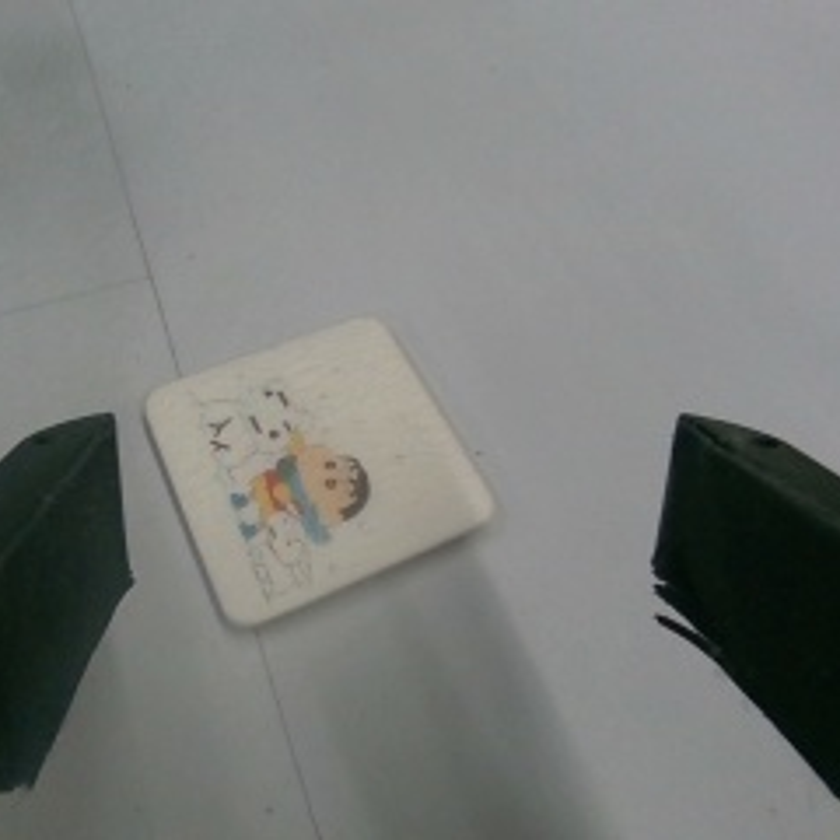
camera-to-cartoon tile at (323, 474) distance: 154 millimetres.
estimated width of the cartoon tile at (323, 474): 57 millimetres.
